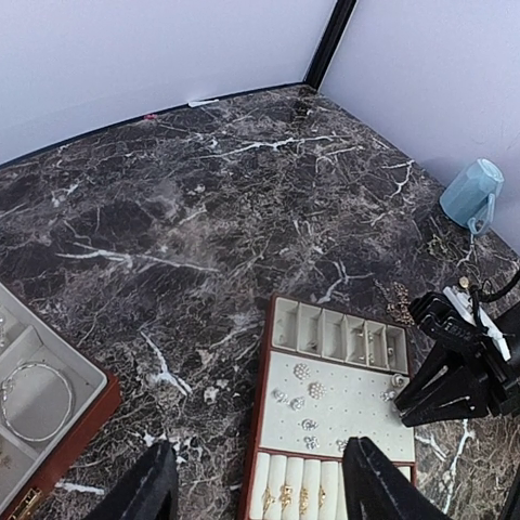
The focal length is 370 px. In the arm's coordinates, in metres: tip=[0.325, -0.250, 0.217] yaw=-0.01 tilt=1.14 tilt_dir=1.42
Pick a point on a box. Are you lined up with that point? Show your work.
Box: at (333, 367)
Spot straight below the gripper: (185, 497)
Gap right in the image ≈ 0.124 m
Gap up in the image ≈ 0.116 m
Image right, in the arm's axes = (cos(yaw), sin(yaw)) = (cos(-0.01), sin(-0.01)) = (1.000, -0.010)
Image up, in the arm's axes = (-sin(yaw), cos(yaw)) = (0.010, 1.000)
Move = gap right × image right + gap up × image up = 0.124 × (1.000, -0.010) + 0.116 × (0.010, 1.000) = (0.125, 0.115) m
Goal = tip + move = (0.325, -0.250) + (0.125, 0.115) = (0.450, -0.135) m
Length of the move = √(0.125² + 0.115²) = 0.170 m
Lined up (within 0.02 m)? 0.170 ≥ 0.02, so no
